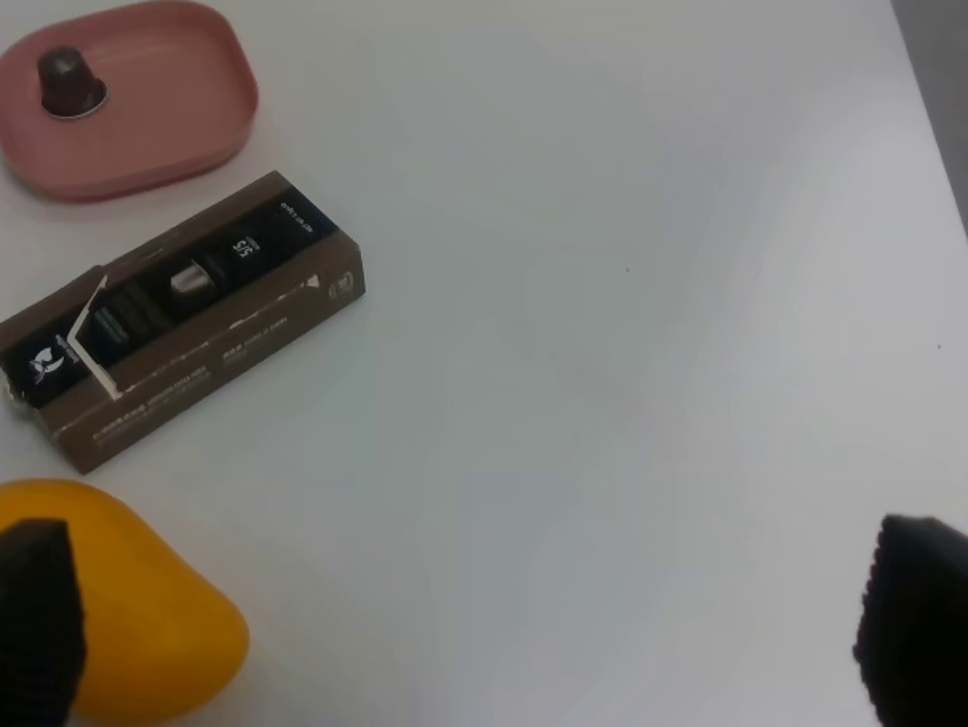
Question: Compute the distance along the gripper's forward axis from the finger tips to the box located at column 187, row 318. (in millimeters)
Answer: 284mm

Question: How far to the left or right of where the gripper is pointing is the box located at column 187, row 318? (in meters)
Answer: 0.116m left

